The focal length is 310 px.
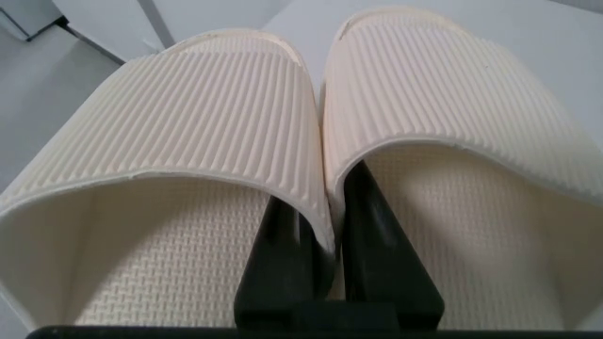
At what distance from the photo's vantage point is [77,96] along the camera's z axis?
1453mm
